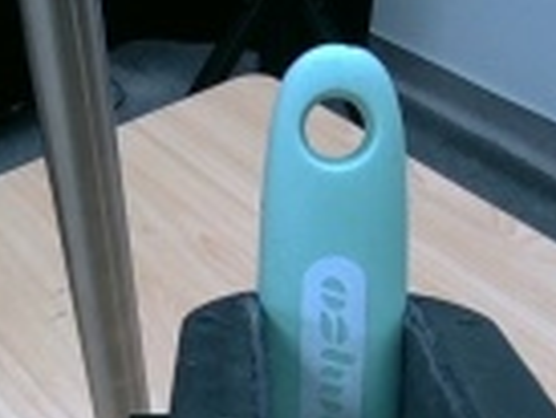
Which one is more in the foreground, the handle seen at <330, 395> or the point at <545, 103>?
handle seen at <330, 395>

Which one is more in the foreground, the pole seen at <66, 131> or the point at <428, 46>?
pole seen at <66, 131>

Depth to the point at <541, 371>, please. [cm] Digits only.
51.2

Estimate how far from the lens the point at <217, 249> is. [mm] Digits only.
604

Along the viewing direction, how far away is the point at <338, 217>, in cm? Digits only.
9.7

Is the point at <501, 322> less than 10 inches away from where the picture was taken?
No

